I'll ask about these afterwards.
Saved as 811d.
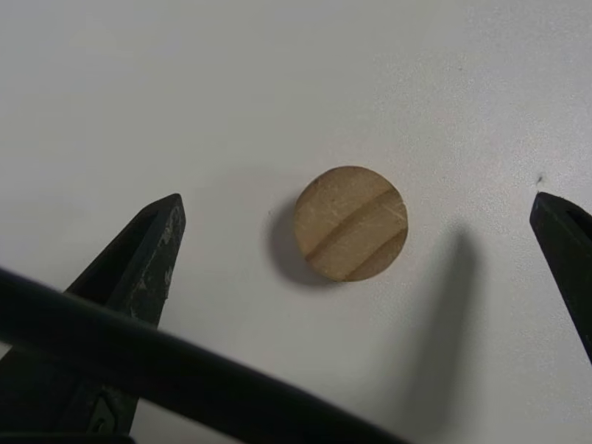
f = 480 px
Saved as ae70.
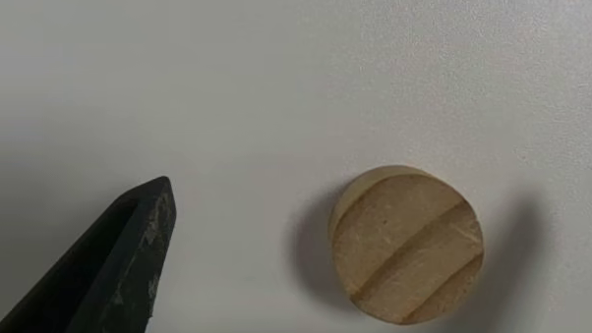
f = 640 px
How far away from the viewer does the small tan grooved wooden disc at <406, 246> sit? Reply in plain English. Roughly 127 mm from the viewpoint.
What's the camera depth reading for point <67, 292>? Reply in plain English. 89 mm from the camera.
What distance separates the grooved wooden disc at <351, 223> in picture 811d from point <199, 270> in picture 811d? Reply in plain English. approx 53 mm
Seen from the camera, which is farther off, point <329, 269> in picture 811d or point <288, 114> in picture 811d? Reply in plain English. Point <288, 114> in picture 811d is the farther one.
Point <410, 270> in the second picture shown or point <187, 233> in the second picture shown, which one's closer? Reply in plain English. Point <410, 270> in the second picture shown is nearer the lens.
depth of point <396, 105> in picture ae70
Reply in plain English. 148 mm.
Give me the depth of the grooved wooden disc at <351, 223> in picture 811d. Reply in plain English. Somewhere near 129 mm.
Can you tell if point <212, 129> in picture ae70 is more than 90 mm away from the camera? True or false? true
